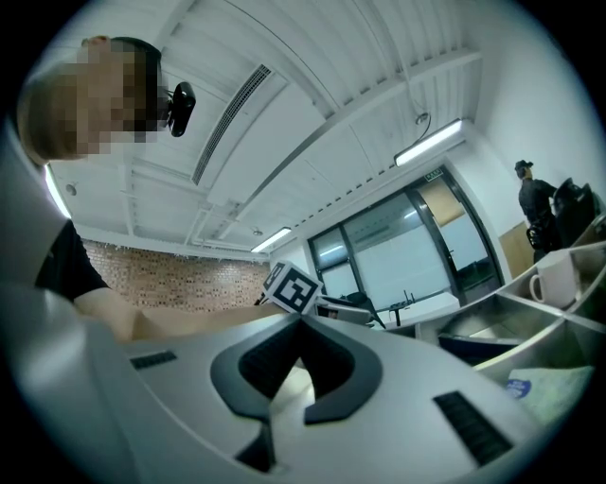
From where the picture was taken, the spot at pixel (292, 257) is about 3.7 m away.
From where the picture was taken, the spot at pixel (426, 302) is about 1.8 m away.
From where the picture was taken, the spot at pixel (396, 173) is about 2.3 m away.
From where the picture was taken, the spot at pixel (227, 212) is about 2.5 m away.
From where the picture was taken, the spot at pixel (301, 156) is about 1.6 m away.
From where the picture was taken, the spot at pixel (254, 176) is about 1.6 m away.
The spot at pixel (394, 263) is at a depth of 2.5 m.
